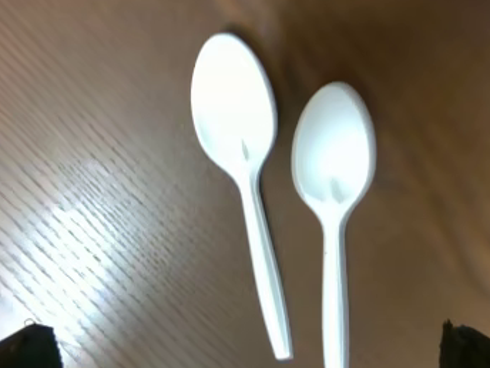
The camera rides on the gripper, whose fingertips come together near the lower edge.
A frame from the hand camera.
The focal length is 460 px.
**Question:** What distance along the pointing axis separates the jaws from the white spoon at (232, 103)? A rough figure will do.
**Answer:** 14 centimetres.

